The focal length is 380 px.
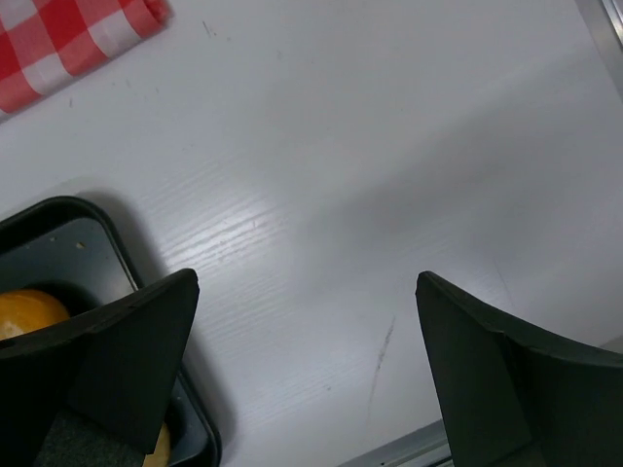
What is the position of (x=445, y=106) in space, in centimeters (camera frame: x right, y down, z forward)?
(8.8, -8.8, 26.8)

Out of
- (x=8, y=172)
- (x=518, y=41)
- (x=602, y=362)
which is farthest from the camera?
(x=8, y=172)

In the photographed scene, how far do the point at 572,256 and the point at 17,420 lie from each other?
0.314 m

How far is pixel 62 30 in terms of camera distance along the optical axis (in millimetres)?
264

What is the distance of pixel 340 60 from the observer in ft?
0.883

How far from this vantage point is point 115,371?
9.0cm

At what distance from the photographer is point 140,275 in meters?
0.291

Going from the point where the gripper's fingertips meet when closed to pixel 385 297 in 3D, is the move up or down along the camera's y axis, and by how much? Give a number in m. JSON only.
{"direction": "down", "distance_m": 0.030}

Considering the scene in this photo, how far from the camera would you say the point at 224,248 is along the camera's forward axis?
285 mm

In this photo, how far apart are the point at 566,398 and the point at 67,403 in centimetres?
8.9

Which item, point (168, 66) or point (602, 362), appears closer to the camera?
point (602, 362)

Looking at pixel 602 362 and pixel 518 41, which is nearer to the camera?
pixel 602 362

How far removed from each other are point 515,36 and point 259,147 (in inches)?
7.67

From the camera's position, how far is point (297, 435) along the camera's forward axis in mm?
296

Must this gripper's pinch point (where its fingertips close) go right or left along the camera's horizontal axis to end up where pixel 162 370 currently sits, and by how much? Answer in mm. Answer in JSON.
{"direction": "left", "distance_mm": 43}

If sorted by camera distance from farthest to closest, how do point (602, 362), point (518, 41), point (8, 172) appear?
point (8, 172) > point (518, 41) > point (602, 362)

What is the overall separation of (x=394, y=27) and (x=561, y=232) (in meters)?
0.188

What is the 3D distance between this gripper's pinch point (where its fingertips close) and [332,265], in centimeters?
13.4

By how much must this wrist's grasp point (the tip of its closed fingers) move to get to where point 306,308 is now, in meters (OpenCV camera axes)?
(-0.005, 0.039, 0.137)

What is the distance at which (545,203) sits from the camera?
0.271 metres

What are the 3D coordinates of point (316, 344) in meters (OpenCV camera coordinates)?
(-0.003, 0.086, 0.288)

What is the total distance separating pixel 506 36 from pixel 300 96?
149 mm

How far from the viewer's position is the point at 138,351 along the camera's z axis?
0.101 meters

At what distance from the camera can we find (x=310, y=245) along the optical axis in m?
0.282

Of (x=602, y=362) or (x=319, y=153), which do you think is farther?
(x=319, y=153)

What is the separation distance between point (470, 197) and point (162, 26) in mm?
251

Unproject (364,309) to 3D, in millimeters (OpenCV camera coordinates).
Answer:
(33, 59, 284)
